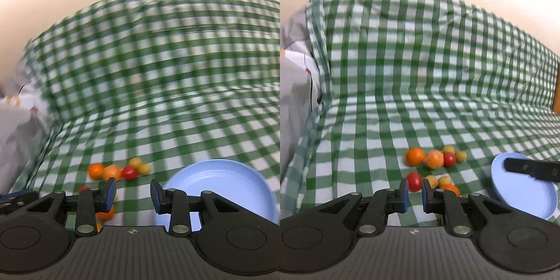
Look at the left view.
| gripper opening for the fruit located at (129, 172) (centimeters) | 3.8 |
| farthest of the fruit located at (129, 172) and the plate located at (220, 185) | fruit |
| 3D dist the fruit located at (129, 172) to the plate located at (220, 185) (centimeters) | 19.0 |
